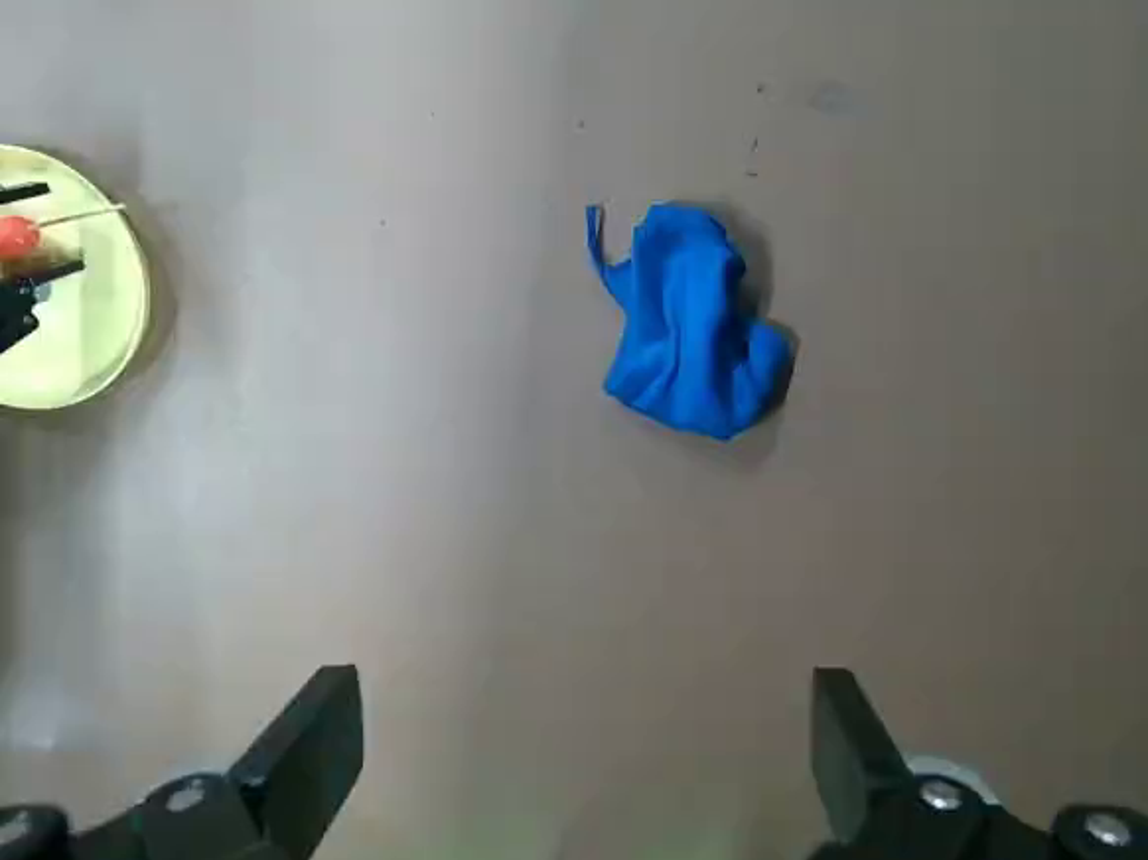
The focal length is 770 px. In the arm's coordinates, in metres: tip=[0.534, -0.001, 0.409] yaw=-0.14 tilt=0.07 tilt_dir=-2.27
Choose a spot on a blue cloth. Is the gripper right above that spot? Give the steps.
Blue cloth: pixel (699, 365)
Spot straight below the gripper: (644, 390)
Gap right in the image ≈ 0.037 m
Gap up in the image ≈ 0.019 m
Image right, in the arm's axes = (cos(yaw), sin(yaw)) = (cos(-0.14), sin(-0.14)) = (0.990, -0.140)
Image up, in the arm's axes = (-sin(yaw), cos(yaw)) = (0.140, 0.990)
Move = gap right * image right + gap up * image up = 0.037 * (0.990, -0.140) + 0.019 * (0.140, 0.990) = (0.039, 0.014) m
New position = tip + move = (0.534, -0.001) + (0.039, 0.014) = (0.573, 0.013) m
Distance to move = sqrt(0.039^2 + 0.014^2) = 0.041 m
Lined up (within 0.02 m)? 0.041 >= 0.02, so no
